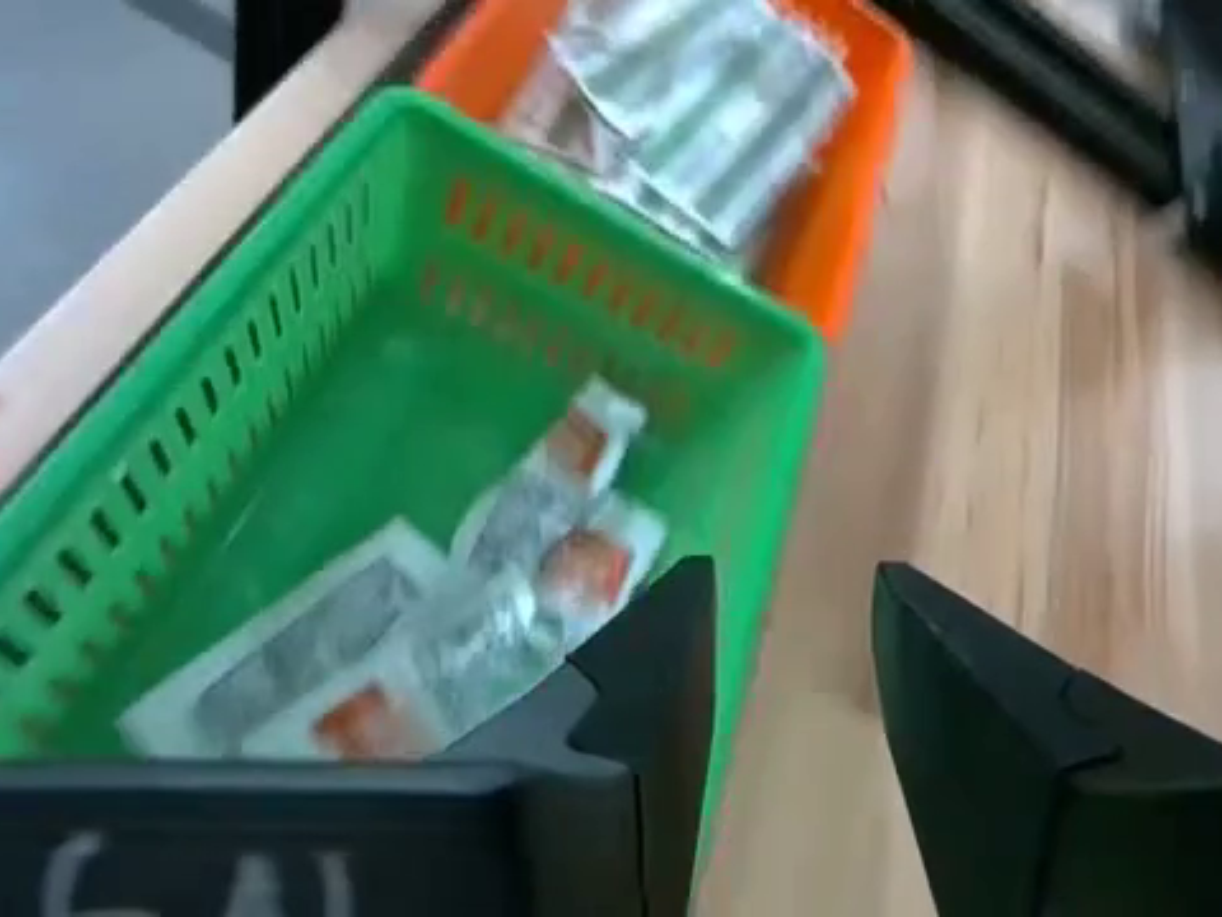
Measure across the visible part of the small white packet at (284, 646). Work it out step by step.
Real size ~ 1.9 cm
Endpoints: (260, 611), (312, 686)
Size in pixels = sqrt((312 - 260)**2 + (686 - 611)**2) = 91 px
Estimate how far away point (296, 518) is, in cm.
17.6
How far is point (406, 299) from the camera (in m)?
0.206
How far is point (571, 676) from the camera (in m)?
0.072
